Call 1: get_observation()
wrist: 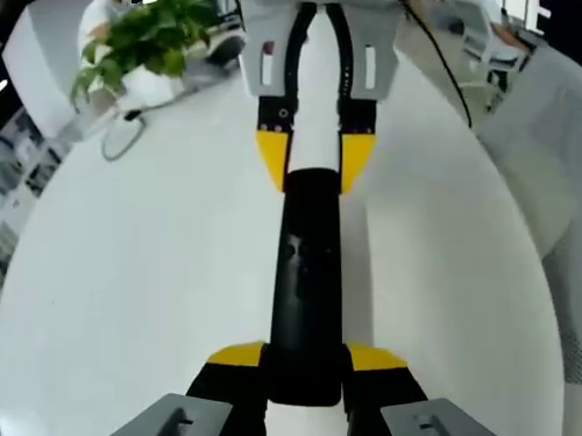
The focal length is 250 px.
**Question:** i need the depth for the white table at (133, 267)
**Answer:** 9.0 inches

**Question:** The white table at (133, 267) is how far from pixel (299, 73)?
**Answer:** 16.6 inches

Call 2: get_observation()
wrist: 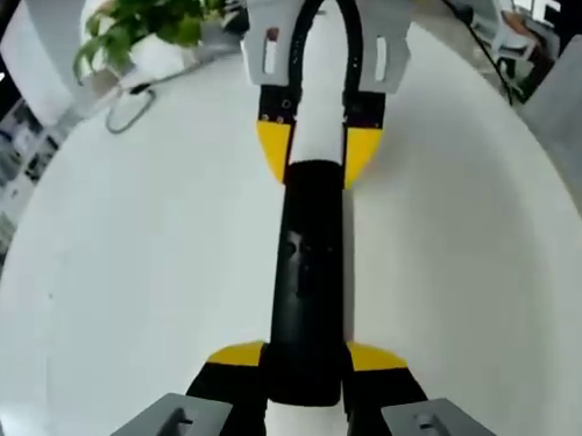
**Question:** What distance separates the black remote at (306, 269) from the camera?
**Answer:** 4.9 inches

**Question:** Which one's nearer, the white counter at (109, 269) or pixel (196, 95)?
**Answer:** The white counter at (109, 269)

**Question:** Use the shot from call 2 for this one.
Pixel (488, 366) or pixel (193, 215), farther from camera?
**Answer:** Pixel (193, 215)

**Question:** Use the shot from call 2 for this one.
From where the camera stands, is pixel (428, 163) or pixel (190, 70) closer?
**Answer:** Pixel (428, 163)

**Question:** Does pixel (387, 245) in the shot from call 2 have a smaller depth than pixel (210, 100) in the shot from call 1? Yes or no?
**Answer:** Yes

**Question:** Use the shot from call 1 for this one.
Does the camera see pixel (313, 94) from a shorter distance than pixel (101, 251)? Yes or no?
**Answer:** No

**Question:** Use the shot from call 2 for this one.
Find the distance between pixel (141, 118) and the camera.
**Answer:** 14.5 inches

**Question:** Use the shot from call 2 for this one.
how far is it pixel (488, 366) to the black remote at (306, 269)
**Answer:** 5.1 inches

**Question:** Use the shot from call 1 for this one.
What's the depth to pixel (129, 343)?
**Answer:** 7.0 inches

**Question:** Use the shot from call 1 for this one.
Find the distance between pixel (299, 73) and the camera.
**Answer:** 16.3 inches

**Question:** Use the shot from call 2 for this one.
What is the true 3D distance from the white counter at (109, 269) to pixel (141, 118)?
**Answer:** 12.0 inches

